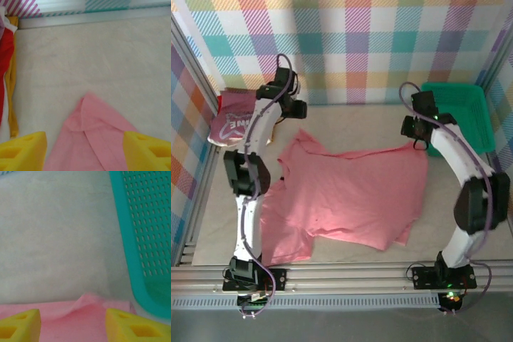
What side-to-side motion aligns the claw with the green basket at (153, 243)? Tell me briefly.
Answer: 14.3 centimetres to the right or so.
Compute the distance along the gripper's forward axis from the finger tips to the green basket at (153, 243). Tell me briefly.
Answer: 18.2 centimetres more.
